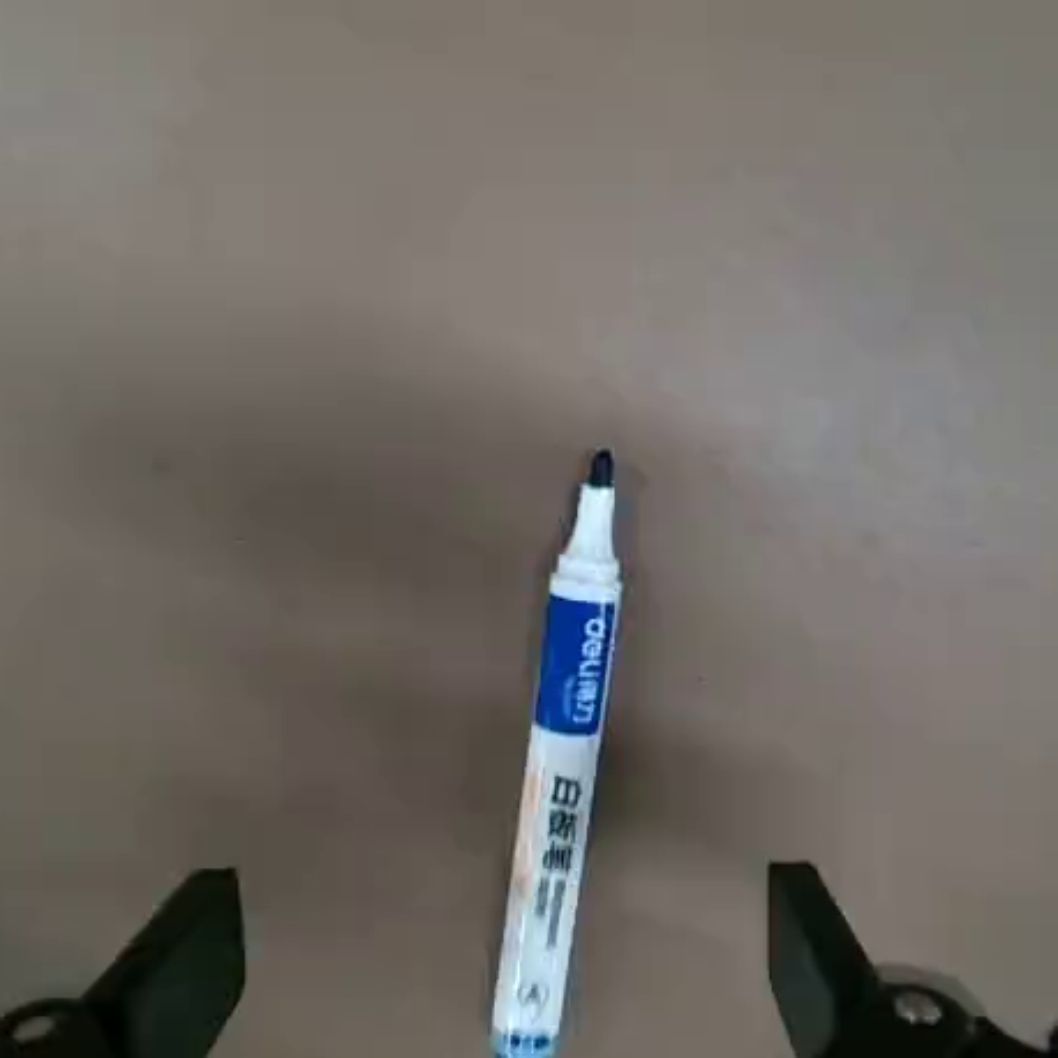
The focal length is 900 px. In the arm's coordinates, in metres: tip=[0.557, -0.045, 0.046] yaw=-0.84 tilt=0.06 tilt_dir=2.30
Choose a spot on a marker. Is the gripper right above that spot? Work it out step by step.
Marker: at (560, 784)
Spot straight below the gripper: (531, 798)
Offset right in the image: about 0.007 m
Offset up in the image: about 0.003 m
Image right, in the arm's axes = (cos(yaw), sin(yaw)) = (cos(-0.84), sin(-0.84)) = (0.667, -0.745)
Image up, in the arm's axes = (-sin(yaw), cos(yaw)) = (0.745, 0.667)
Move = offset right * image right + offset up * image up = 0.007 * (0.667, -0.745) + 0.003 * (0.745, 0.667) = (0.007, -0.003) m
Target = tip + move = (0.557, -0.045) + (0.007, -0.003) = (0.564, -0.048) m
Distance to move = sqrt(0.007^2 + (-0.003)^2) = 0.008 m
Lined up (within 0.02 m)? 0.008 < 0.02, so yes
